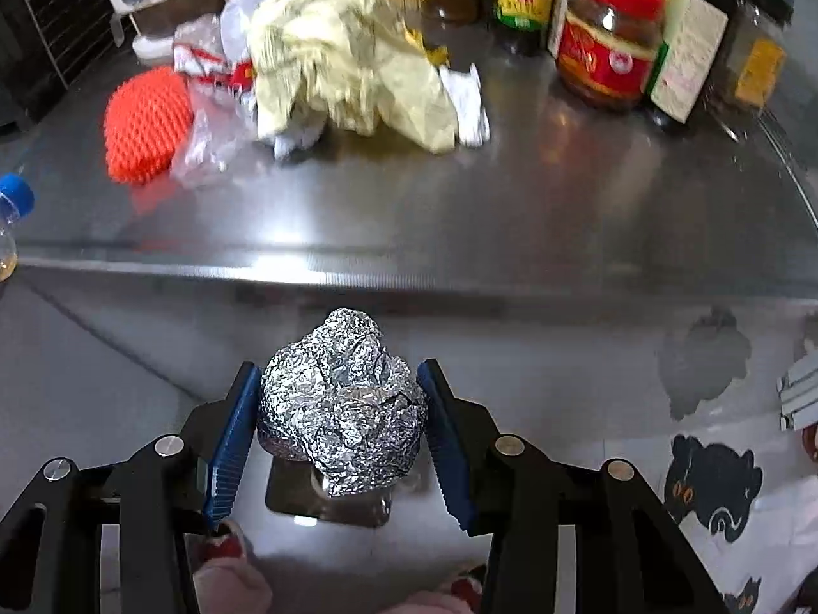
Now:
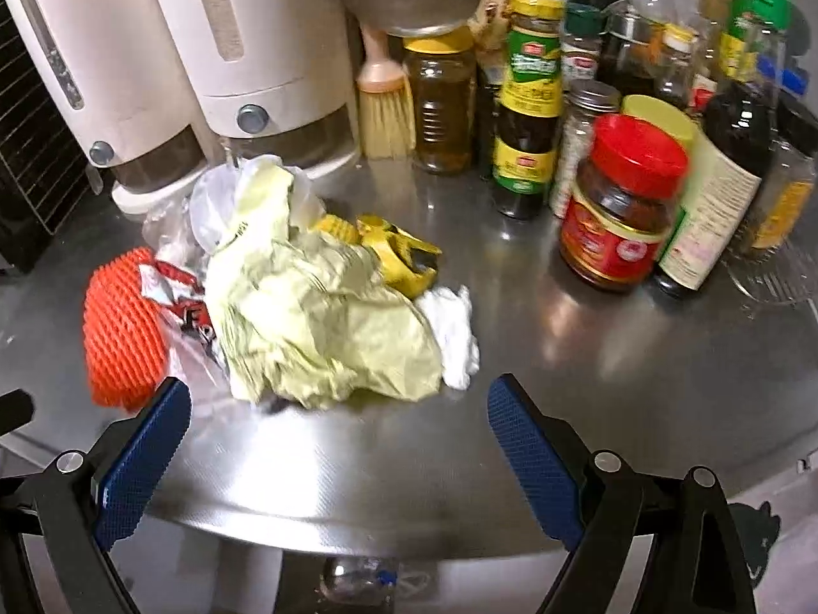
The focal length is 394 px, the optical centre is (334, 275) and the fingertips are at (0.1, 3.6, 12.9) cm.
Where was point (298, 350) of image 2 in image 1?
[335, 51]
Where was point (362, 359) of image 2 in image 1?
[386, 87]
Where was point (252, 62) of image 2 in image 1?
out of view
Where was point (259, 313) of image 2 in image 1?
[300, 28]
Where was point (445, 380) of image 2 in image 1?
[460, 135]
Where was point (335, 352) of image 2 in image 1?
[365, 65]
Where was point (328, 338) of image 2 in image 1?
[360, 56]
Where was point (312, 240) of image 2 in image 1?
out of view
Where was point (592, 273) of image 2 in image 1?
[587, 87]
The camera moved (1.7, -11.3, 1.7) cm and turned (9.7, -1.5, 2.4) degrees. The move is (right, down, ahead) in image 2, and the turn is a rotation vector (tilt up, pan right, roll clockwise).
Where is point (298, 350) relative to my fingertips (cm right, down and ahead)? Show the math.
In image 1: (335, 51)
Lens distortion: too large to triangulate
Estimated depth ≈ 17.6 cm
Right of the camera = (x - centre x) × depth / focal length = (298 - 334) × 17.6 / 394 = -1.6 cm
Down from the camera = (y - centre y) × depth / focal length = (350 - 275) × 17.6 / 394 = 3.4 cm
From the fingertips = (right, down, depth) - fingertips = (-1.6, 3.4, 17.6) - (0.1, 3.6, 12.9) = (-1.7, -0.2, 4.7) cm
Between the fingers? no
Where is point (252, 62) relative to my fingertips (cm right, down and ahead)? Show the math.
In image 1: out of view, so can't triangulate
Estimated depth ≈ 27.0 cm
Right of the camera ≈ -6.4 cm
Down from the camera ≈ -16.5 cm
From the fingertips = (right, down, depth) - fingertips = (-6.4, -16.5, 27.0) - (0.1, 3.6, 12.9) = (-6.5, -20.1, 14.1) cm
Between the fingers? no
